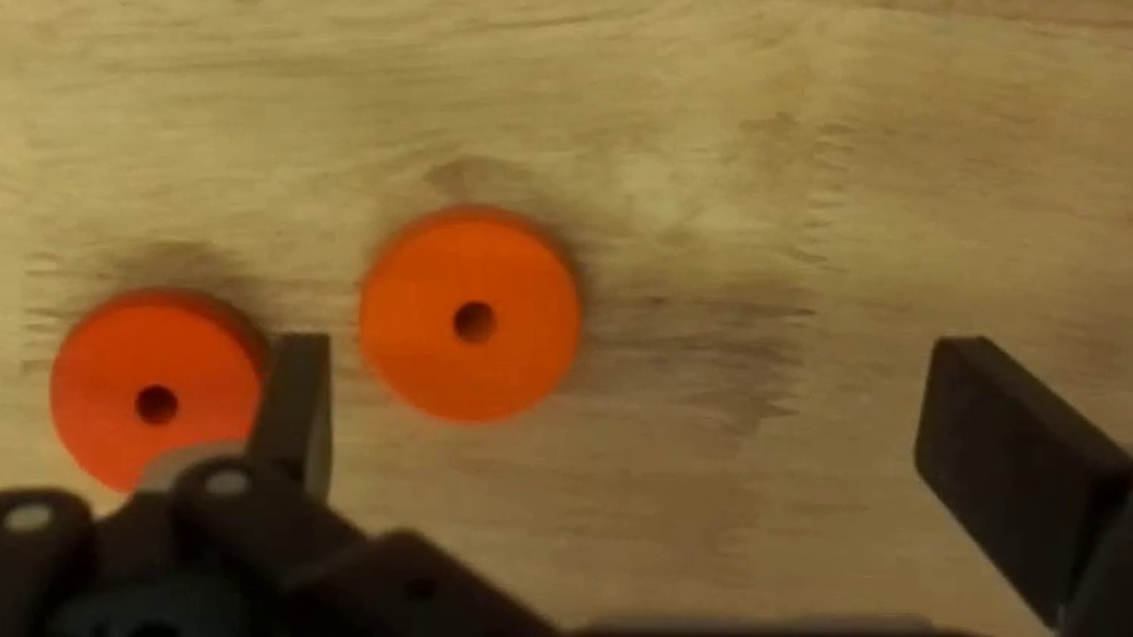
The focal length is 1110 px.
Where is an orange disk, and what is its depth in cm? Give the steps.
Pixel: (468, 304)
Opposite edges: (359, 315), (580, 315)
Size in pixels = 580 - 359 = 221 px
Real size ~ 3.6 cm
Distance from the camera = focal length * real size / size in pixels = 1110 * 3.6 / 221 = 18.1 cm
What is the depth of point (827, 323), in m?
0.192
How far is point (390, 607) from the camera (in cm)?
8.8
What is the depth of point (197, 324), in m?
0.181
